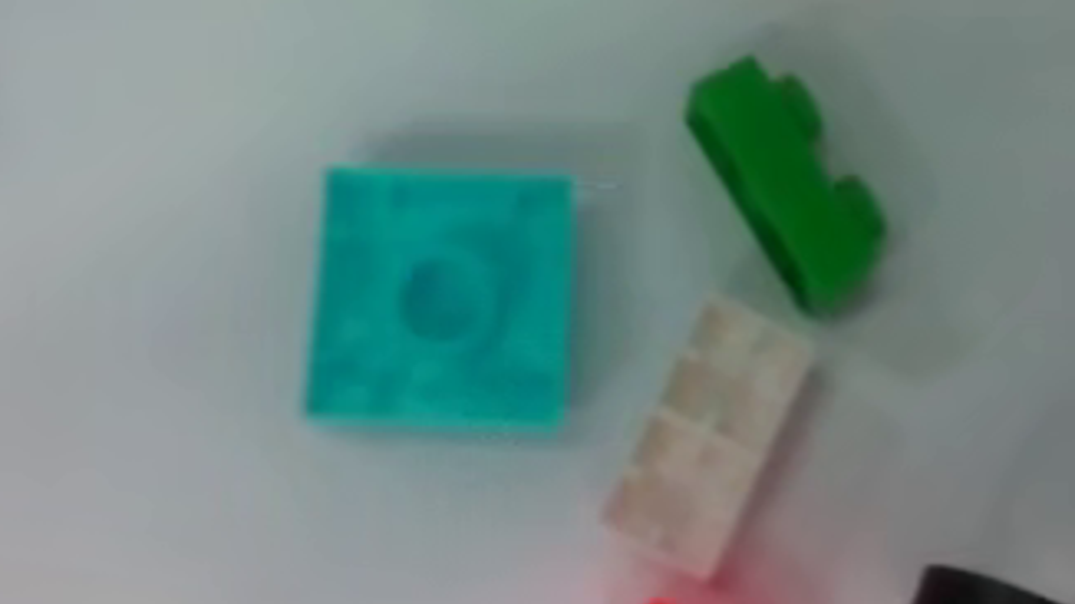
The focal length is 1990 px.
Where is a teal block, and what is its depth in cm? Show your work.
Location: (443, 282)
Endpoints: (437, 431), (447, 174)
Apparent span = √((447 − 437)² + (431 − 174)²) = 257 px
Real span ≈ 3.2 cm
Depth = focal length × real span ÷ apparent span = 1990 × 3.2 ÷ 257 = 24.8 cm
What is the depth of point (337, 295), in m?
0.249
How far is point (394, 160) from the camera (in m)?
0.265
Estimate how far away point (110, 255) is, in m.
0.260
